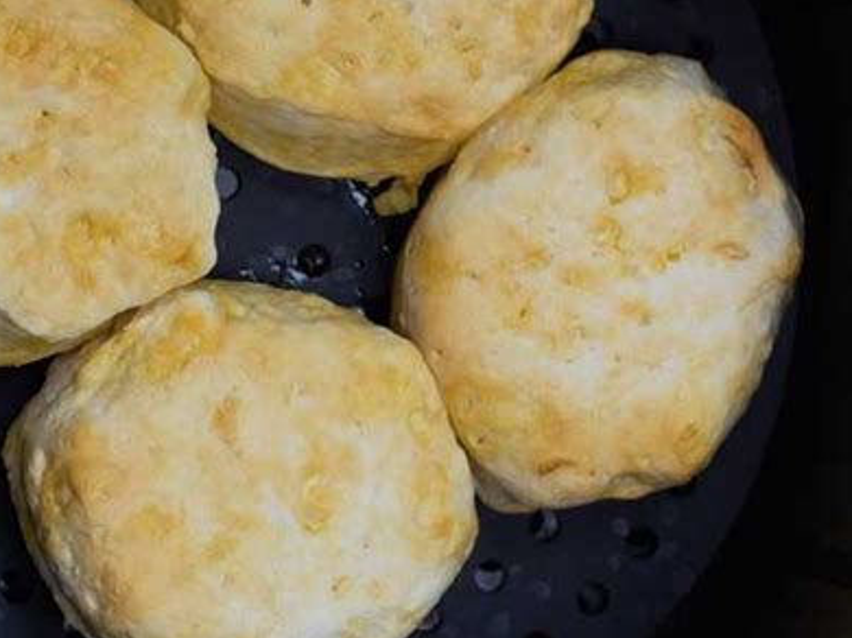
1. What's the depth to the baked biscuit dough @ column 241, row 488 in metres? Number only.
0.501
